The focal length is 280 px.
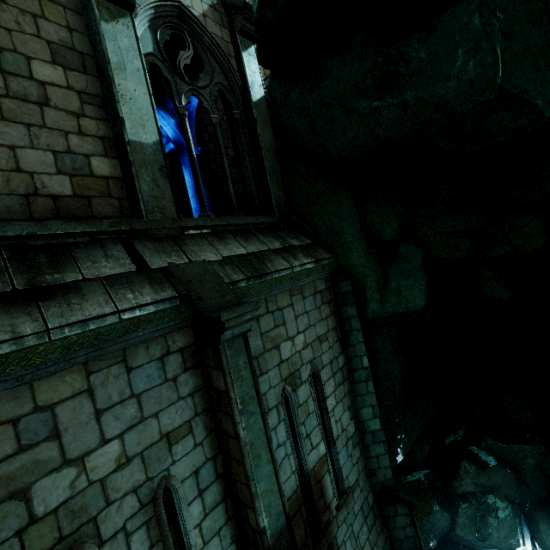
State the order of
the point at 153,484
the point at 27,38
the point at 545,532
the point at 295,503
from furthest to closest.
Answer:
the point at 545,532, the point at 295,503, the point at 27,38, the point at 153,484

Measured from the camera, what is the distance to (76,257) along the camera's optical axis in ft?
11.3

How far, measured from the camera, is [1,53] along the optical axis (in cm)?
365

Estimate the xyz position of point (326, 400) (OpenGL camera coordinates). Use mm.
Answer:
(1173, -2820, -6203)

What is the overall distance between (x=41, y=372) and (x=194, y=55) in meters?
7.58

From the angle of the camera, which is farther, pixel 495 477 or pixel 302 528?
pixel 495 477

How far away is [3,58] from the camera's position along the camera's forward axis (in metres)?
3.66

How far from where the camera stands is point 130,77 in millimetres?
4453

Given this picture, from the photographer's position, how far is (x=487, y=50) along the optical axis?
2.77 m

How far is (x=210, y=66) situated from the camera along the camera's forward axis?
6285 millimetres

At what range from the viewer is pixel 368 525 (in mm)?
6684

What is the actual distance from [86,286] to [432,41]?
16.1 ft

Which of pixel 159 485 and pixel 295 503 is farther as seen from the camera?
pixel 295 503

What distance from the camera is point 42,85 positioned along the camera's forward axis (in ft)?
12.9

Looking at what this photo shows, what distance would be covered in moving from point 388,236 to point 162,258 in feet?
16.3

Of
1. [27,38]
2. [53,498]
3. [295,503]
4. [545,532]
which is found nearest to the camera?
[53,498]

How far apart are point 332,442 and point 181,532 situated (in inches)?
141

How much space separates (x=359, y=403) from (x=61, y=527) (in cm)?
612

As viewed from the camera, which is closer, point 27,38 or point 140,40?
point 27,38

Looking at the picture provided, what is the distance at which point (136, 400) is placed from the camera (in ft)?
11.1

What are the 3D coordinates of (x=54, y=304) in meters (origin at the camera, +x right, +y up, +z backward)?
(-2.32, -0.31, -2.89)

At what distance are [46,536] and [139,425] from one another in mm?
1123

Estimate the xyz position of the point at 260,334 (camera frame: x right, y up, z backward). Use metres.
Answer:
(-0.26, -1.09, -5.02)
